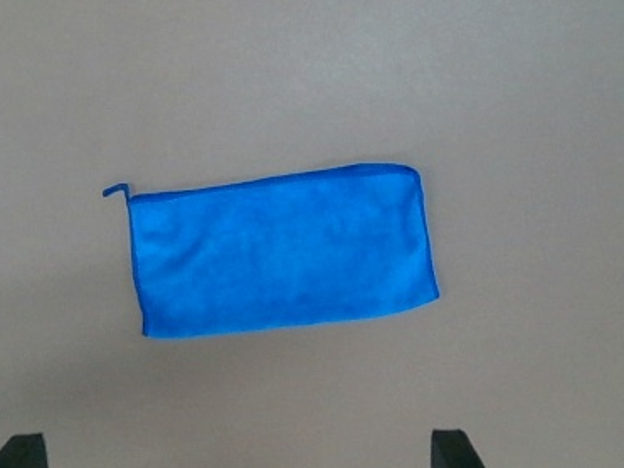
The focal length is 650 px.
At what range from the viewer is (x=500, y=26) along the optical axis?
2.020ft

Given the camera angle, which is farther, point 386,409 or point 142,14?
point 386,409

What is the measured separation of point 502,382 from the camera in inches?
26.47

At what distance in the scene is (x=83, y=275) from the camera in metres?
0.649

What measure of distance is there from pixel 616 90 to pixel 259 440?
0.495m

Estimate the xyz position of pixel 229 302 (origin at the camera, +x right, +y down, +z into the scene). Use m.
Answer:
(-0.083, 0.068, 0.654)

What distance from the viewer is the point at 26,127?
0.624 m

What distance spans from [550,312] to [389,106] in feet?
0.855

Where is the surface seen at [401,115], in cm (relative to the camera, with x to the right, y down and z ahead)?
(8.5, -11.5, 62.8)

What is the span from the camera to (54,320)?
0.656 meters

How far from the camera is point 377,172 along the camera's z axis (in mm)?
633

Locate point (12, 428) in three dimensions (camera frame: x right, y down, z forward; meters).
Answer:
(-0.313, 0.203, 0.673)

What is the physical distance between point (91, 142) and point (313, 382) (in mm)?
328

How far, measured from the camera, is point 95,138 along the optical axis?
2.057 ft

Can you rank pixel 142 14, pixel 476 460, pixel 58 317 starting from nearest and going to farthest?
pixel 476 460 → pixel 142 14 → pixel 58 317

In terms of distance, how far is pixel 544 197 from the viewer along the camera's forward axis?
643mm

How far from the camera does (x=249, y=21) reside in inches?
24.04

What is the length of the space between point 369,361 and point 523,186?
23.1cm

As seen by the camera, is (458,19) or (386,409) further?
(386,409)

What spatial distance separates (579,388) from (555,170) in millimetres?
222

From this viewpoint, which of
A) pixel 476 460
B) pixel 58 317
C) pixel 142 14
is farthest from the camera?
pixel 58 317

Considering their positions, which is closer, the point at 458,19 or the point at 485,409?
the point at 458,19

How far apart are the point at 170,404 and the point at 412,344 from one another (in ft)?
0.837
